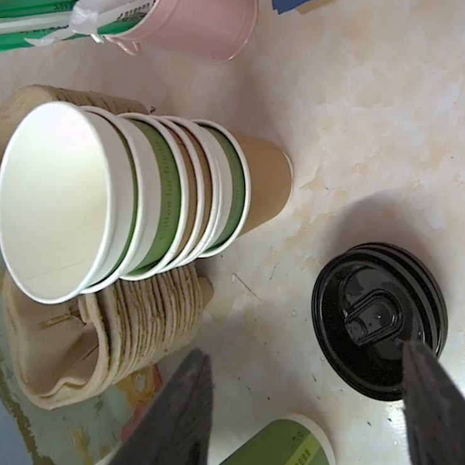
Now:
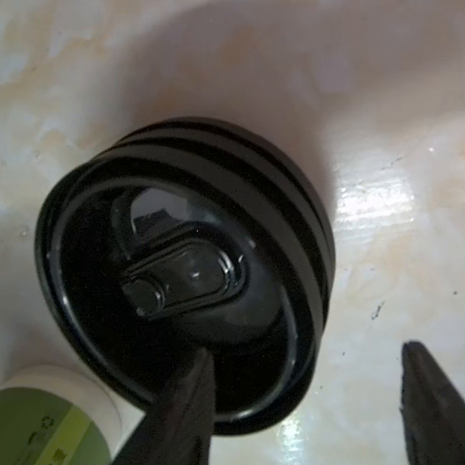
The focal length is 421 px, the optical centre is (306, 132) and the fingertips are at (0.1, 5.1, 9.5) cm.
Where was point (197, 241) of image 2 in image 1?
[379, 298]
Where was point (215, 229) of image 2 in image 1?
[387, 292]
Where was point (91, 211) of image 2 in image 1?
[333, 285]
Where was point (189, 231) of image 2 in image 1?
[375, 293]
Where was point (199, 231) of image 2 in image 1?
[380, 293]
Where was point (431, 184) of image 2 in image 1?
out of view
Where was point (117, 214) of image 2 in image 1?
[342, 288]
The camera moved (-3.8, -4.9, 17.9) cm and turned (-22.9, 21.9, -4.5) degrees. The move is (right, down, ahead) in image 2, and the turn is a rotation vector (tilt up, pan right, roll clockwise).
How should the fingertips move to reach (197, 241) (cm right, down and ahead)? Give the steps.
Match in image 1: (379, 298)
Lens distortion: small, but non-square pixels can throw off triangulation
Depth ≈ 13.7 cm
Right of the camera ≈ -3.6 cm
Down from the camera ≈ 3.3 cm
Offset = (right, down, depth) − fingertips = (-3.6, 3.3, 13.7) − (0.1, 5.1, 9.5) = (-3.7, -1.8, 4.2) cm
Would closing now pinch that exact spot? no
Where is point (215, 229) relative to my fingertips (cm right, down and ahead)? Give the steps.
Match in image 1: (387, 292)
Lens distortion: small, but non-square pixels can throw off triangulation
Depth ≈ 13.5 cm
Right of the camera ≈ -2.9 cm
Down from the camera ≈ 2.9 cm
Offset = (right, down, depth) − fingertips = (-2.9, 2.9, 13.5) − (0.1, 5.1, 9.5) = (-3.0, -2.2, 4.0) cm
Would closing now pinch that exact spot? no
